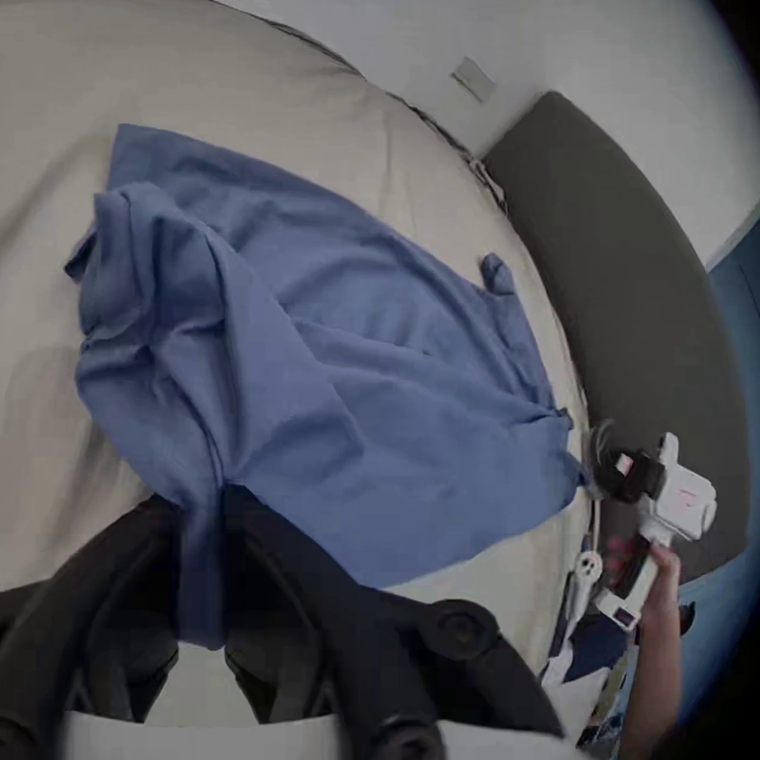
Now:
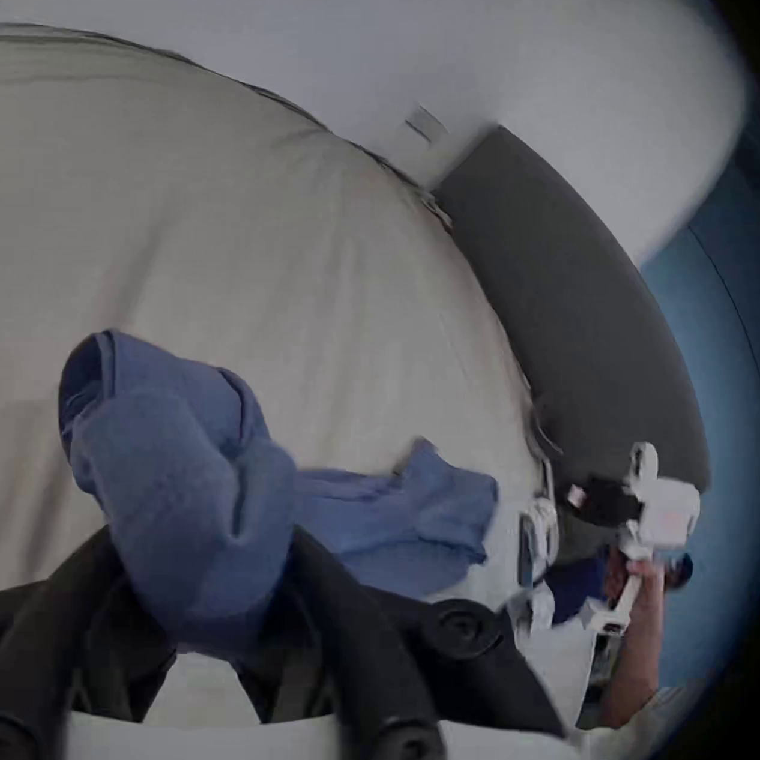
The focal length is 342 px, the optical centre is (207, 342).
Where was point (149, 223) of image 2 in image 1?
[91, 136]
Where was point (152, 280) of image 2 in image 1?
[69, 220]
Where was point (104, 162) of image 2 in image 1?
[47, 68]
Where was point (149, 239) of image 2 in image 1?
[83, 157]
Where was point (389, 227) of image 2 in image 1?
[444, 185]
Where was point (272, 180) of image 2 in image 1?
[298, 104]
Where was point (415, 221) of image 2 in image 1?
[468, 184]
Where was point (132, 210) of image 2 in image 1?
[69, 119]
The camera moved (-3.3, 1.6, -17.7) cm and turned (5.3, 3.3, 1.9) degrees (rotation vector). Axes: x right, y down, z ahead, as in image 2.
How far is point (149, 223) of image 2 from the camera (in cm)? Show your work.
In image 1: (91, 136)
Lens distortion: too large to triangulate
Depth ≈ 39.9 cm
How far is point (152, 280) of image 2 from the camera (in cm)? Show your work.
In image 1: (69, 220)
Lens distortion: too large to triangulate
Depth ≈ 35.4 cm
